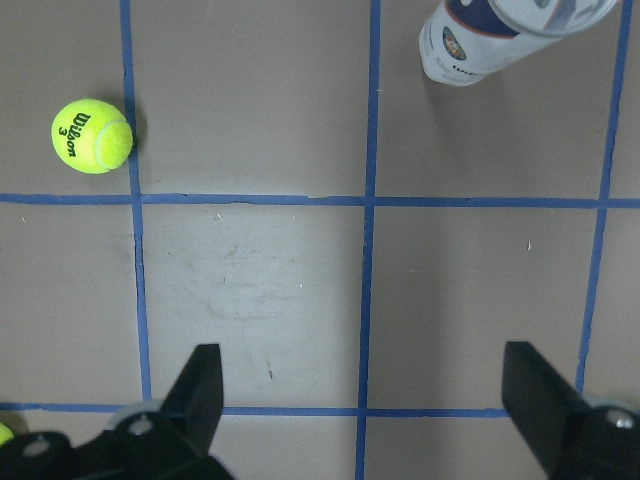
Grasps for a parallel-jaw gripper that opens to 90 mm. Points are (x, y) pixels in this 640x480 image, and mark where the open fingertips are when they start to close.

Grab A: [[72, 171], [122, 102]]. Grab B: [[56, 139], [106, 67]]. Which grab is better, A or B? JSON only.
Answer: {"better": "A", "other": "slips"}

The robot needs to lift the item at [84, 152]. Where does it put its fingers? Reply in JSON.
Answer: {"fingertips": [[93, 88], [98, 183]]}

